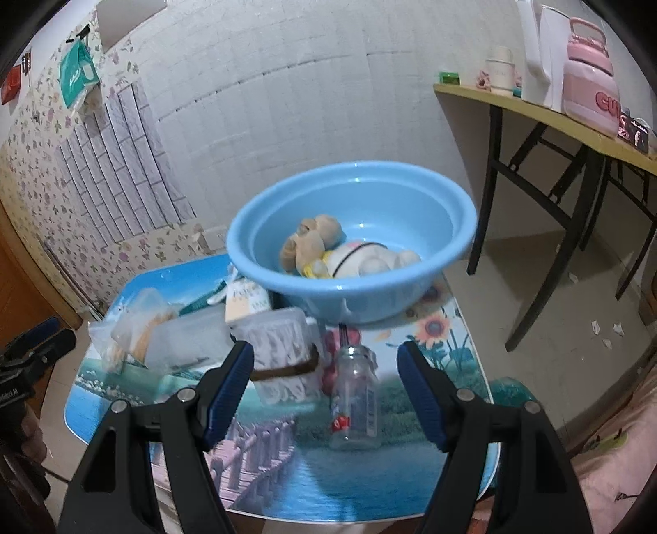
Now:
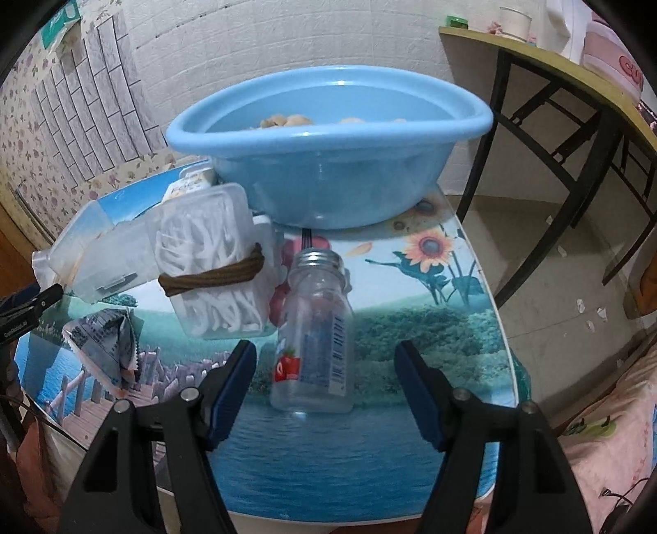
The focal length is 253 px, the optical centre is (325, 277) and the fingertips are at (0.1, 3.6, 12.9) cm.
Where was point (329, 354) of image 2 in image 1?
[366, 413]
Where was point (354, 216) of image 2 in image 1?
[377, 312]
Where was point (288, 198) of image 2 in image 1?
[330, 309]
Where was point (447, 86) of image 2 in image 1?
[446, 183]
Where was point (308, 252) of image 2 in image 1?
[347, 348]
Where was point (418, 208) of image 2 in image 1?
[425, 296]
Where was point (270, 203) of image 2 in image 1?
[315, 308]
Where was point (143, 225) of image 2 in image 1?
[211, 319]
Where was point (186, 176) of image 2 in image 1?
[243, 280]
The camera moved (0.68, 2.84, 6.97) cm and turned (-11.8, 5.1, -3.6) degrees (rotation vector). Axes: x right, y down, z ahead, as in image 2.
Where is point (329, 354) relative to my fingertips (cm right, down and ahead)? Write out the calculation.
Match in image 1: (366, 413)
Lens distortion: too large to triangulate
Depth by eye ≈ 9.9 cm
Right of the camera = (x - centre x) * depth / focal length = (329 - 325) * 9.9 / 253 = 0.2 cm
Down from the camera = (y - centre y) * depth / focal length = (354 - 277) * 9.9 / 253 = 3.0 cm
Offset = (right, down, depth) - fingertips = (0.2, 3.0, 9.9) - (0.1, 3.6, 12.9) = (0.1, -0.6, -3.0) cm
Between the fingers? maybe
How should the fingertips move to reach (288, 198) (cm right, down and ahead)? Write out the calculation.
Match in image 1: (330, 309)
Lens distortion: small
Without the rotation = (330, 309) rotated by (11.8, -5.1, 3.6) degrees = (307, 256)
Disparity in y = 256 - 198 = 58 px
Pixels from centre = 256 - 277 = -21 px
Depth = (focal length * move down - pixels from centre * move ahead) / disparity = (253 * 2.84 - (-21) * 6.97) / 58 = (718.52 - (-146.37)) / 58 = 864.89 / 58 = 14.9 cm
Right of the camera ≈ -2.3 cm
Down from the camera ≈ -4.9 cm
Offset = (right, down, depth) - fingertips = (-2.3, -4.9, 14.9) - (0.1, 3.6, 12.9) = (-2.4, -8.5, 2.0) cm
Between the fingers? no
